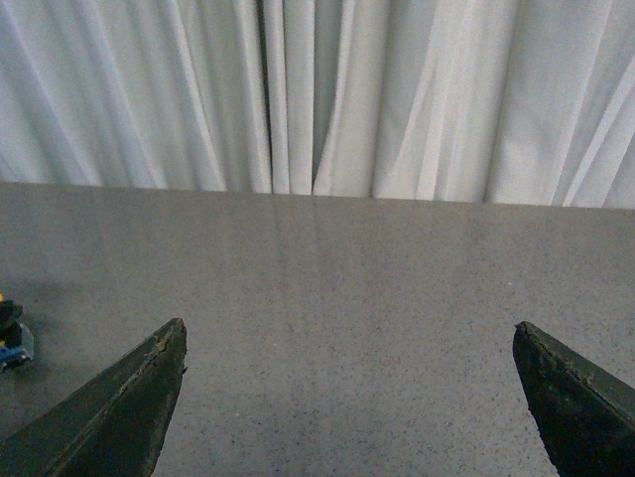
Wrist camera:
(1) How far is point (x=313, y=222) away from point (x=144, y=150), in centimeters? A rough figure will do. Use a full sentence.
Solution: The direct distance between point (x=313, y=222) and point (x=144, y=150) works out to 35 cm.
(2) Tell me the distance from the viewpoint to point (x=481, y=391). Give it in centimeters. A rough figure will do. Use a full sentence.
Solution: Point (x=481, y=391) appears at a camera distance of 34 cm.
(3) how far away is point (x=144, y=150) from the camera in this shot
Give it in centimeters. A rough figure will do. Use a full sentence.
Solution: The camera sees point (x=144, y=150) at a depth of 71 cm.
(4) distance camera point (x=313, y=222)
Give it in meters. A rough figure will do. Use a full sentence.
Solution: Point (x=313, y=222) sits 0.62 m from the camera.
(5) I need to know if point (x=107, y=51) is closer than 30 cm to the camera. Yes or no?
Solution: no
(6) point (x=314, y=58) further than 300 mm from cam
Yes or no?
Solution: yes
